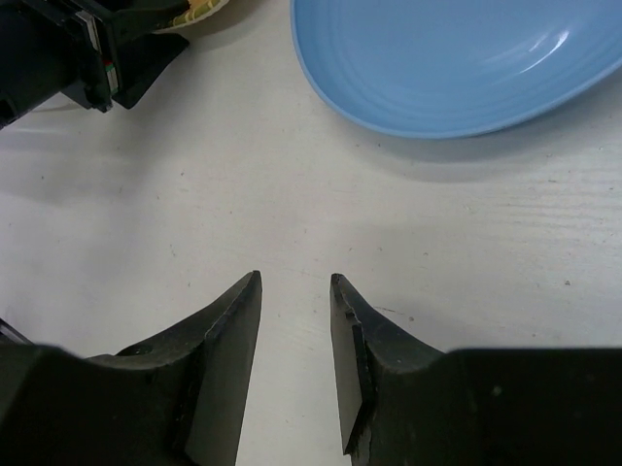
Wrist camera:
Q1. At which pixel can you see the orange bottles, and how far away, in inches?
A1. This photo doesn't show any orange bottles.

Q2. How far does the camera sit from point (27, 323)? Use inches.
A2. It's roughly 19.1 in from the lens.

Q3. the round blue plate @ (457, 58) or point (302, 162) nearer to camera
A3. The round blue plate @ (457, 58) is nearer the lens.

